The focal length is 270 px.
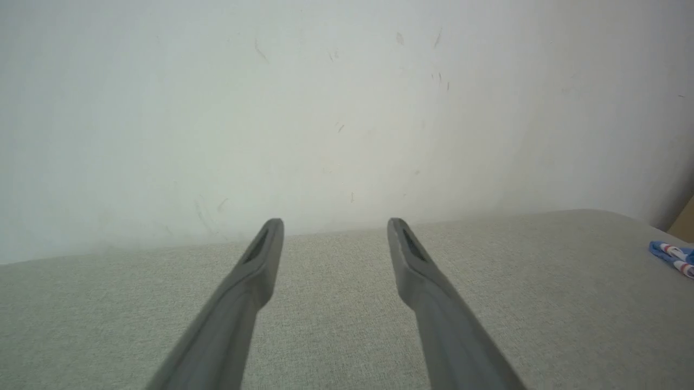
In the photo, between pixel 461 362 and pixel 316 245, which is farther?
pixel 316 245

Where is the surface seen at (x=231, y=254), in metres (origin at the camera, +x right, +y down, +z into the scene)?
(-0.142, 0.083, 0.334)

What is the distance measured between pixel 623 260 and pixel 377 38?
1.486ft

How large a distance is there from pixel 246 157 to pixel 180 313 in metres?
0.255

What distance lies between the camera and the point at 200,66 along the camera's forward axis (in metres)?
0.364

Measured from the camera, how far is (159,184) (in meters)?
0.422

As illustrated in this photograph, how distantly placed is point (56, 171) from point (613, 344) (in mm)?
695

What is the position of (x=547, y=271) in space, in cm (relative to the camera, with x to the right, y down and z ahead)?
(23.5, 9.6, 30.4)

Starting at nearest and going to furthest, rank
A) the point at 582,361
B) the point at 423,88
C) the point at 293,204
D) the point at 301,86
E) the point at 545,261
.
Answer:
the point at 582,361 → the point at 545,261 → the point at 301,86 → the point at 423,88 → the point at 293,204

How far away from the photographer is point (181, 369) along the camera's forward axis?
5.1 cm

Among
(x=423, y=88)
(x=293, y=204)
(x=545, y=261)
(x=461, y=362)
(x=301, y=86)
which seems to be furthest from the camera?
(x=293, y=204)

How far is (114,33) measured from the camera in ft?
1.070

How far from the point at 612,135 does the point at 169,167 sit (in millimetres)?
904

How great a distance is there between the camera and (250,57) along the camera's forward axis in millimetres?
372

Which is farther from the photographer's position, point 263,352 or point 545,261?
point 545,261

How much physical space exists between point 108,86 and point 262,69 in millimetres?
207

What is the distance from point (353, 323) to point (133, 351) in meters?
0.172

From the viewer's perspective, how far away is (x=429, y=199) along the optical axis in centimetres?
54.8

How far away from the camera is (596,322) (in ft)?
0.770

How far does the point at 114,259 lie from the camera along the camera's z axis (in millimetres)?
318

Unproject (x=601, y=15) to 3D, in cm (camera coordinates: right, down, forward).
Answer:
(46.8, -31.7, 45.8)

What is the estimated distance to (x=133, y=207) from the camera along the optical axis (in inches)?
16.87

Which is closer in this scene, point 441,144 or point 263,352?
point 263,352
